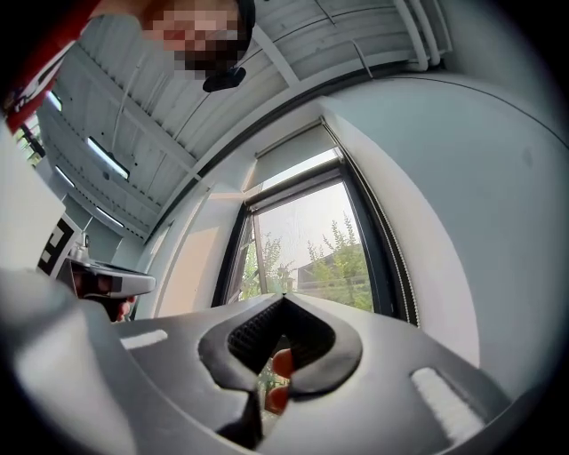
The z-distance from the camera to the tall pane near (x=310, y=250) is 0.756 m.
The range from the camera to point (x=160, y=239) is 2.303 m.
The 3D distance between point (x=226, y=219) and the tall pane near (x=310, y=250) comes to 0.534 m.
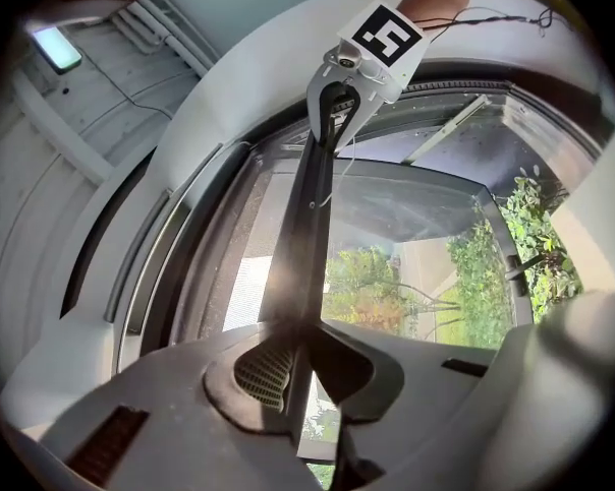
The z-distance from the camera to point (x=184, y=173) is 0.571 m.
The range from the camera to the bar near (x=302, y=238) is 0.128 m.
The 3D distance between the bar near (x=302, y=238) and point (x=381, y=110) comes to 0.410 m.
